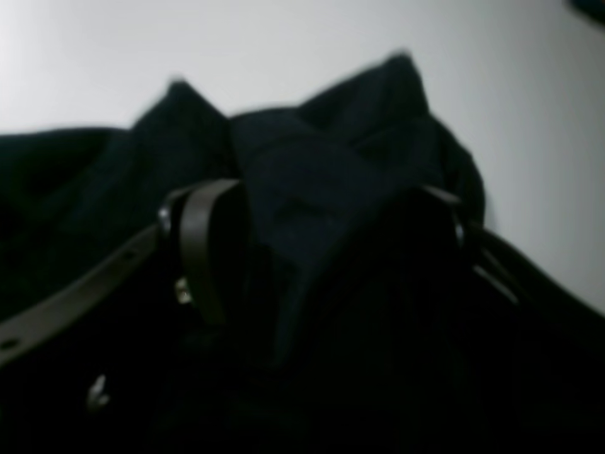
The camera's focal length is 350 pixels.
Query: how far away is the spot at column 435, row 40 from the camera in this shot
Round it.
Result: Somewhere near 27 centimeters.
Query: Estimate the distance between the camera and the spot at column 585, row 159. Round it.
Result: Around 26 centimeters.
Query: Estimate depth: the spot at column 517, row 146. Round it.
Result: The spot at column 517, row 146 sits about 25 centimeters away.
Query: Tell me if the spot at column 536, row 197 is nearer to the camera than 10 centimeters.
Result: nope
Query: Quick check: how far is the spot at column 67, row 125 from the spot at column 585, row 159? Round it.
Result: It's about 36 centimeters.
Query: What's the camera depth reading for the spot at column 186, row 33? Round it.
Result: I'd say 23 centimeters.
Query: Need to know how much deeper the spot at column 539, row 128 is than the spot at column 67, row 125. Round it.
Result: About 6 centimeters.
